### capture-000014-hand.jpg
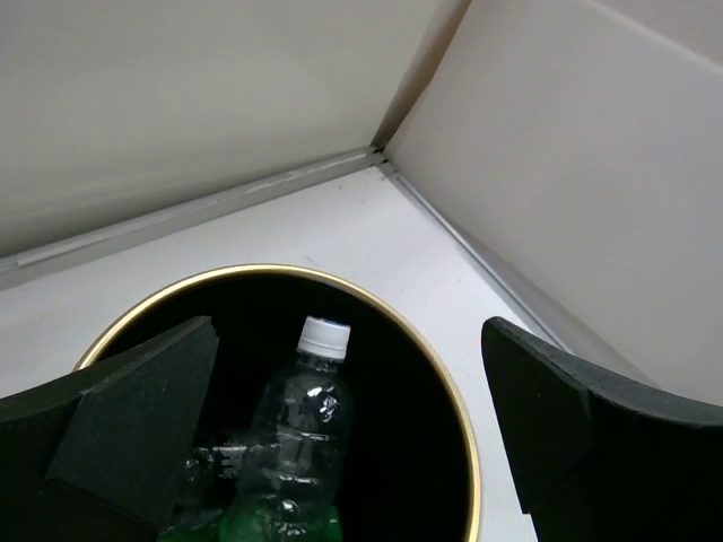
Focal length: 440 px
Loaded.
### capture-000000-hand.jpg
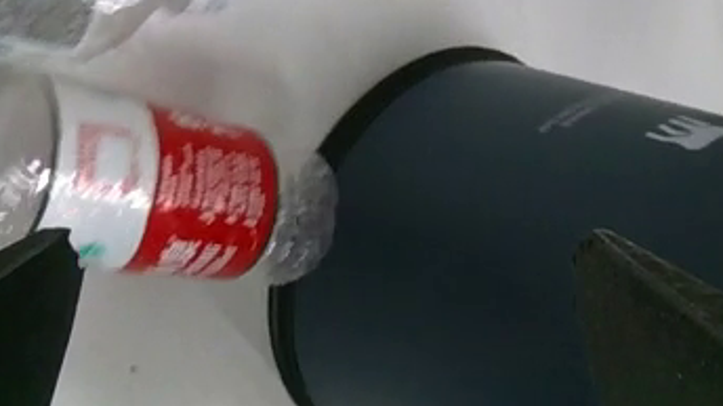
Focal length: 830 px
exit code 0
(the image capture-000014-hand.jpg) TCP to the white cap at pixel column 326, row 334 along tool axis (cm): 7.3
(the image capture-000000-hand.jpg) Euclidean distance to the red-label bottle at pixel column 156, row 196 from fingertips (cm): 13.5
